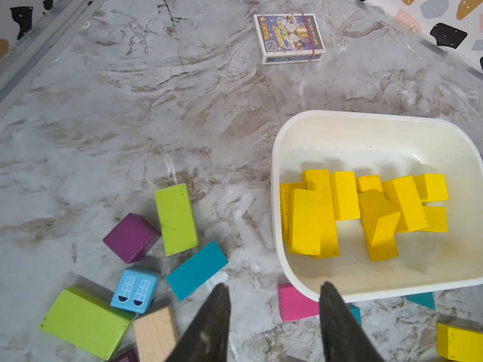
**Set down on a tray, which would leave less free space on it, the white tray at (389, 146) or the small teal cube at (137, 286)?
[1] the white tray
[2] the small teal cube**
[1]

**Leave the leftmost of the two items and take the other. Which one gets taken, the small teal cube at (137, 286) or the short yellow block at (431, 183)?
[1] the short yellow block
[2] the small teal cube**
[1]

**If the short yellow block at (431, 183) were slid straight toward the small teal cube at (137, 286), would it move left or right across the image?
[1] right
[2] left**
[2]

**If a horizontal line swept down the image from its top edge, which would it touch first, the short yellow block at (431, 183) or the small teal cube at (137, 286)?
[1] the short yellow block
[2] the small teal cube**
[1]

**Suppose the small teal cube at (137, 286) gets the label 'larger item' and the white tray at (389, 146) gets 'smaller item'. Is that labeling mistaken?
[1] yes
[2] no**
[1]

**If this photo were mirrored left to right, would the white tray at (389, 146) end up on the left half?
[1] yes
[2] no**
[1]

